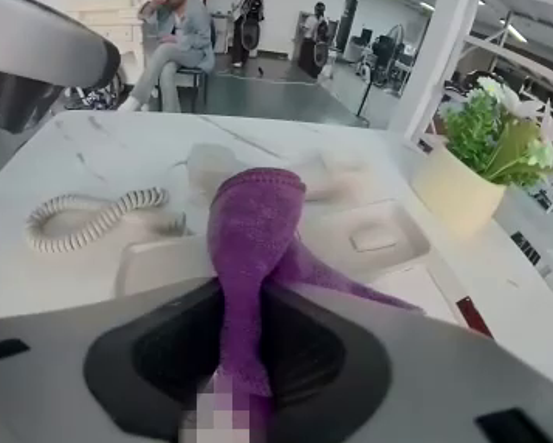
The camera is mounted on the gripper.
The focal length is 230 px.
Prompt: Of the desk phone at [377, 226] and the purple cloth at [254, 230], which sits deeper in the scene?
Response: The desk phone, it's more distant.

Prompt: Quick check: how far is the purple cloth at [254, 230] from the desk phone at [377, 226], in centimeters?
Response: approx 10.3 cm

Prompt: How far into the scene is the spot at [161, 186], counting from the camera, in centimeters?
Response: Depth: 22.5 cm.

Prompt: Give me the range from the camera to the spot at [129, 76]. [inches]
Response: About 65.0 in from the camera.

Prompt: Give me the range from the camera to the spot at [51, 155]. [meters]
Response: 0.204 m.

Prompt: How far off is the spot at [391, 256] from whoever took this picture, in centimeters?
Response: 14.9 cm or so.

